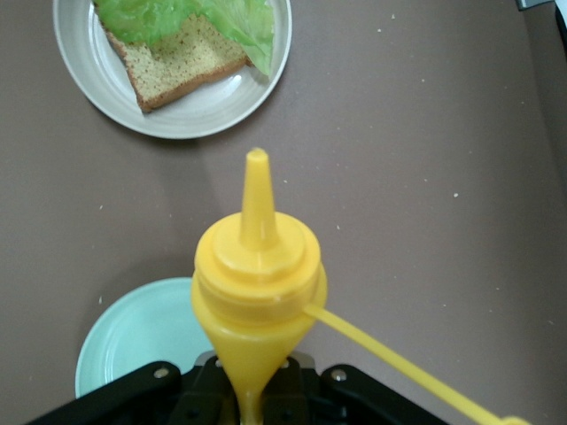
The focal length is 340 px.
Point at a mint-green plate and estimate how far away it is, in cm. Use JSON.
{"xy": [151, 327], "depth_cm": 32.2}
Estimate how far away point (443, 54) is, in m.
0.336
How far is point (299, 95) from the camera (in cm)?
32.8
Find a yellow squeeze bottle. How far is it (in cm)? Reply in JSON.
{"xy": [259, 267], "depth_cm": 9.7}
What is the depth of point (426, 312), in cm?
35.3
